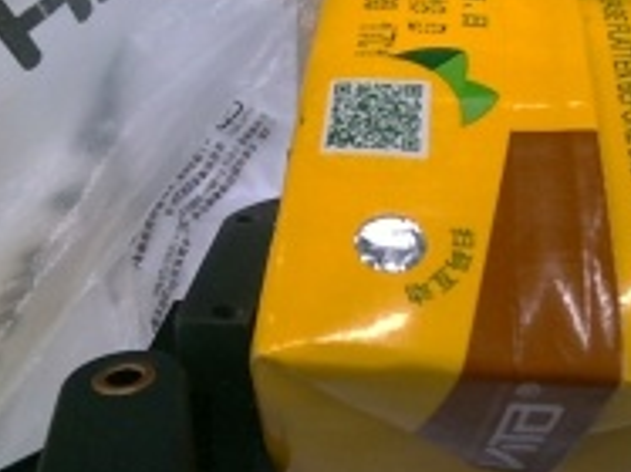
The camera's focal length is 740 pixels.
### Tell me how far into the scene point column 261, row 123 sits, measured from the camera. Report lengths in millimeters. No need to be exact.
About 272 mm

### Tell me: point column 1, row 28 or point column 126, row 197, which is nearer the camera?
Point column 1, row 28

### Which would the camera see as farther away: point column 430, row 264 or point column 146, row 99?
Point column 146, row 99

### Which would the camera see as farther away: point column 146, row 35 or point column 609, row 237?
Point column 146, row 35

